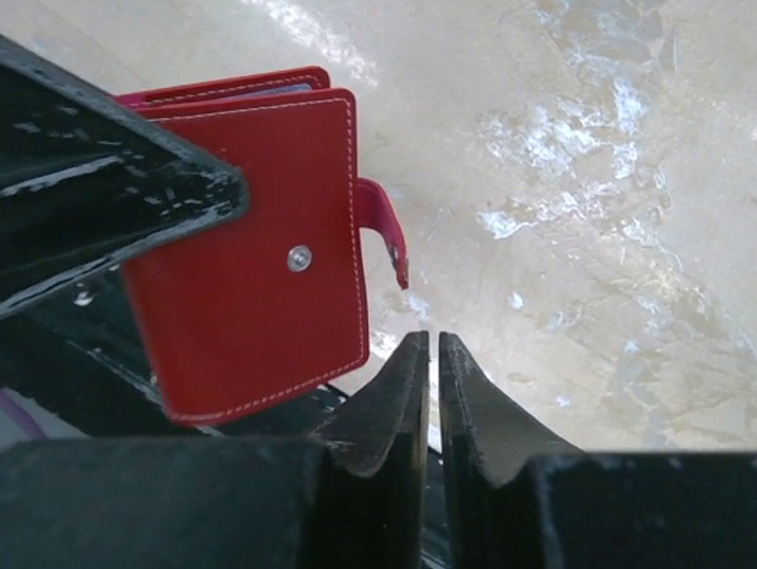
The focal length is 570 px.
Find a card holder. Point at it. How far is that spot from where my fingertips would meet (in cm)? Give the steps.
Where the fingertips would meet: at (432, 346), depth ≈ 14.9 cm
Card holder: at (251, 306), depth ≈ 18.0 cm
Ahead = object depth - fingertip depth = 18.0 - 14.9 = 3.1 cm
Right of the fingertips ≈ -5.8 cm
Down from the fingertips ≈ -0.9 cm
Total distance = √(ahead² + right² + down²) = √(3.1² + (-5.8)² + (-0.9)²) = 6.6 cm
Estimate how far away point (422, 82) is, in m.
0.327
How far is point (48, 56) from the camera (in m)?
0.327
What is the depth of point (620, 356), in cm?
34.9
